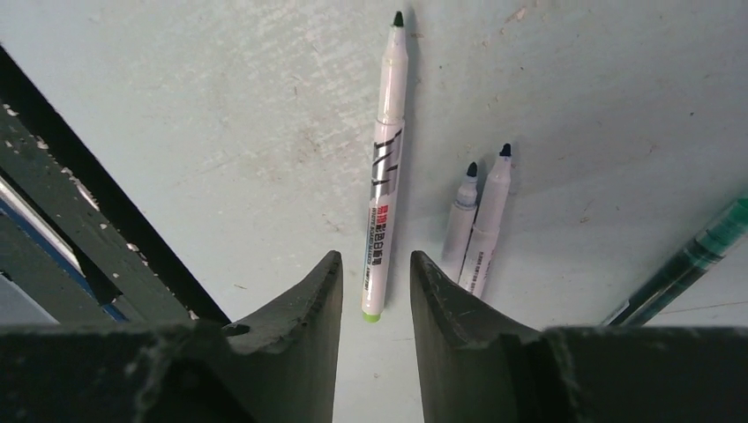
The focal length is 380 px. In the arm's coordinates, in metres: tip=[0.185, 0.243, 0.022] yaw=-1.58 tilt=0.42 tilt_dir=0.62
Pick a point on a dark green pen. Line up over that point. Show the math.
Dark green pen: at (689, 259)
Spot straight below the gripper: (379, 247)
Gap right in the image ≈ 0.110 m
Gap up in the image ≈ 0.009 m, ignoring height (the point only appears below the landing spot because of the viewpoint)
Image right, in the arm's axes = (cos(yaw), sin(yaw)) = (cos(-1.58), sin(-1.58)) = (-0.009, -1.000)
Image up, in the arm's axes = (-sin(yaw), cos(yaw)) = (1.000, -0.009)
Move = gap right · image right + gap up · image up = 0.110 · (-0.009, -1.000) + 0.009 · (1.000, -0.009) = (0.008, -0.110) m
New position = tip + move = (0.185, 0.243) + (0.008, -0.110) = (0.193, 0.133) m
Length of the move = √(0.008² + (-0.110)²) = 0.110 m
Lined up before the move (within 0.02 m)? 0.110 ≥ 0.02, so no
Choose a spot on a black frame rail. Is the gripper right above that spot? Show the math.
Black frame rail: at (80, 239)
Spot straight below the gripper: (379, 247)
Gap right in the image ≈ -0.175 m
Gap up in the image ≈ -0.029 m, ignoring height (the point only appears above the landing spot because of the viewpoint)
Image right, in the arm's axes = (cos(yaw), sin(yaw)) = (cos(-1.58), sin(-1.58)) = (-0.009, -1.000)
Image up, in the arm's axes = (-sin(yaw), cos(yaw)) = (1.000, -0.009)
Move = gap right · image right + gap up · image up = -0.175 · (-0.009, -1.000) + (-0.029) · (1.000, -0.009) = (-0.027, 0.175) m
New position = tip + move = (0.185, 0.243) + (-0.027, 0.175) = (0.158, 0.418) m
Length of the move = √((-0.027)² + 0.175²) = 0.177 m
Lined up (within 0.02 m)? 0.177 ≥ 0.02, so no
